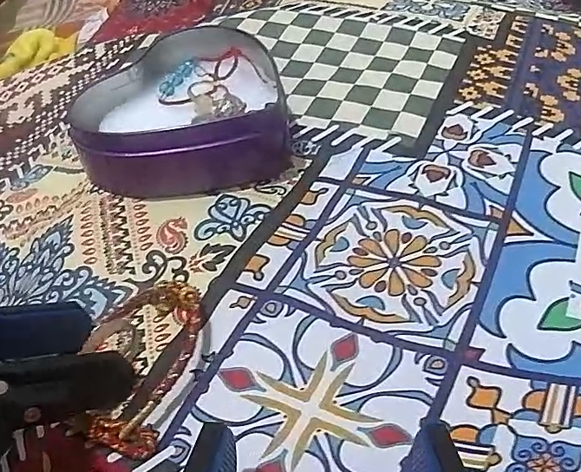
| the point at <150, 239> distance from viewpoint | 21.3 centimeters |
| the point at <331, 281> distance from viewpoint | 18.3 centimeters |
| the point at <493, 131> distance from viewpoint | 23.1 centimeters |
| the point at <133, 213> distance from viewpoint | 22.4 centimeters |
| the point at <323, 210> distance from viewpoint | 21.4 centimeters |
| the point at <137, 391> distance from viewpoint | 15.9 centimeters |
